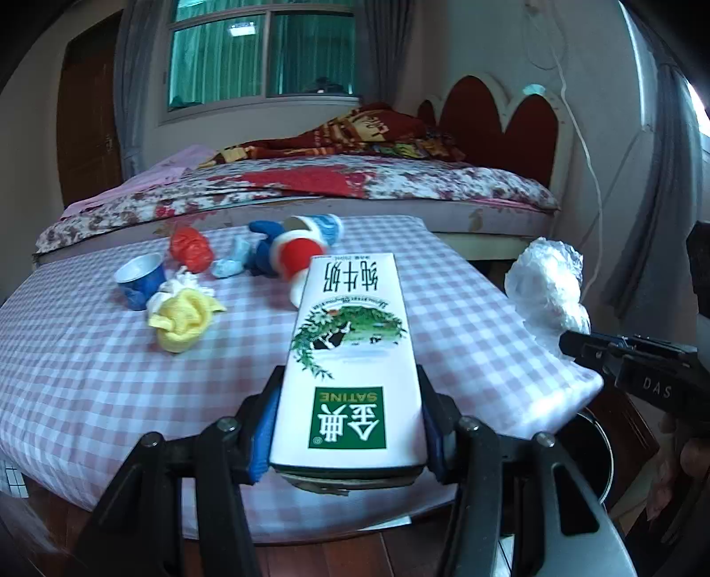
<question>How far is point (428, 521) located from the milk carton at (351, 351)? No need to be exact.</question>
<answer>56 cm</answer>
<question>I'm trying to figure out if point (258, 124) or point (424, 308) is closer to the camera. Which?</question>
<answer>Point (424, 308)</answer>
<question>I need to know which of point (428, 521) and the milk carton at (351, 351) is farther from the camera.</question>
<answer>Point (428, 521)</answer>
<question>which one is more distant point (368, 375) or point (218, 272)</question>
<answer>Point (218, 272)</answer>
